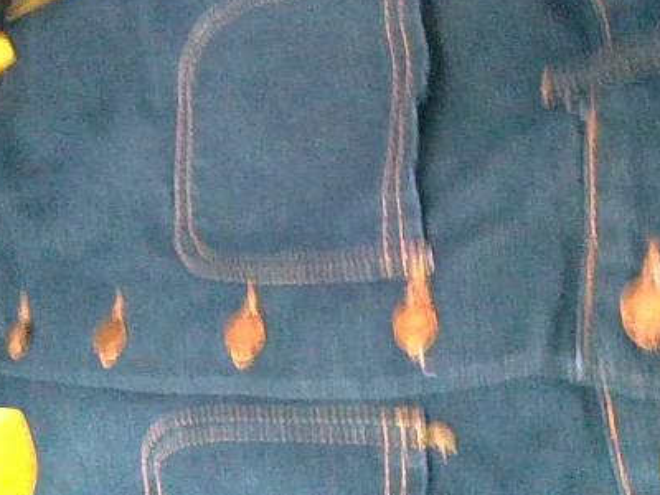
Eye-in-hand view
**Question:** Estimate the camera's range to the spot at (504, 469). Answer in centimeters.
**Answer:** 22 cm

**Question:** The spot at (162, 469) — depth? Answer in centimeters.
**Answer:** 29 cm

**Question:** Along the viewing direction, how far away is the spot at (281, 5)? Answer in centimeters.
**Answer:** 29 cm

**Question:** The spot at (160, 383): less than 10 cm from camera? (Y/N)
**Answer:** N

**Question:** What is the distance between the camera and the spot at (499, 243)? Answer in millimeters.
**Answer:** 231 mm

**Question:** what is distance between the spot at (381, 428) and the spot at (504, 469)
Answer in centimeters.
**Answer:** 5 cm

